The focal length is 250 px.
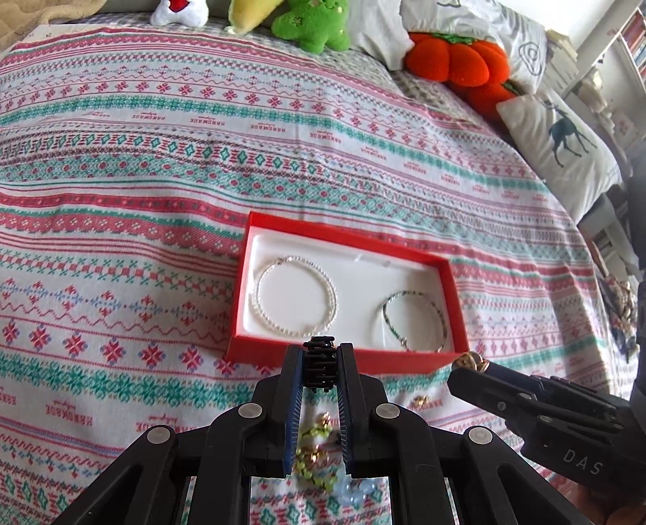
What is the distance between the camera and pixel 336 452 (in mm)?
195

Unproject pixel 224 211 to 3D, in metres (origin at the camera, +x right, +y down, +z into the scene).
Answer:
(-0.088, -0.054, 0.252)

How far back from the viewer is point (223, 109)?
0.309 meters

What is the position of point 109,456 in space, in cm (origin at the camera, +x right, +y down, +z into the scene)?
(-14.0, 12.1, 12.7)

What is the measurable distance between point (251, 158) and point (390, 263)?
6.71 inches

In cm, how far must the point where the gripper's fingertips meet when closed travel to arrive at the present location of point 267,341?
4.5

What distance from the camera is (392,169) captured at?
384mm

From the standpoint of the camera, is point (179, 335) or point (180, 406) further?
point (179, 335)

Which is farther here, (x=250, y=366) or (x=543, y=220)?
(x=543, y=220)

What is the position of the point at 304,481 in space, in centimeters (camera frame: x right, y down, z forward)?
(-1.4, 15.3, 17.7)

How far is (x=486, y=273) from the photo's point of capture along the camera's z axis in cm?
36.2

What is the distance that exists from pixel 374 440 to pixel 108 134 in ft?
1.082

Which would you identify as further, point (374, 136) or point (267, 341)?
point (374, 136)

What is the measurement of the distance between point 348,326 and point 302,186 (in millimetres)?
151

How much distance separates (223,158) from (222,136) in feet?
0.112

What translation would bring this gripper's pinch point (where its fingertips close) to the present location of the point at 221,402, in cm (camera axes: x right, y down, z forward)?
(-7.1, 5.7, 5.4)

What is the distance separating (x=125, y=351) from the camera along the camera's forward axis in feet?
0.539

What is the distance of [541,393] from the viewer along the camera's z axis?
0.140m

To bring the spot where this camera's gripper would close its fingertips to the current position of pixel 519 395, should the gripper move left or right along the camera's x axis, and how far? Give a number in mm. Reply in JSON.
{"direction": "right", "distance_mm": 106}

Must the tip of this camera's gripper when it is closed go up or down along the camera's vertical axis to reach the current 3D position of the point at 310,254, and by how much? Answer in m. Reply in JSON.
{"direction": "up", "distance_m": 0.048}

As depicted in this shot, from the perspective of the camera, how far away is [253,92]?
0.328 m

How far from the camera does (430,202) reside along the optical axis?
39.1cm

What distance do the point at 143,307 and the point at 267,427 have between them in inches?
6.20

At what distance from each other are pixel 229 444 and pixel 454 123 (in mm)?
579

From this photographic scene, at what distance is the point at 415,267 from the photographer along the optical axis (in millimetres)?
260

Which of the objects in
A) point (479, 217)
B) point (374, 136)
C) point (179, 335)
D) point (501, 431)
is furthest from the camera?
point (479, 217)

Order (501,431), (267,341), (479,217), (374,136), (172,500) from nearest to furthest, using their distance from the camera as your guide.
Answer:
(172,500)
(267,341)
(501,431)
(374,136)
(479,217)
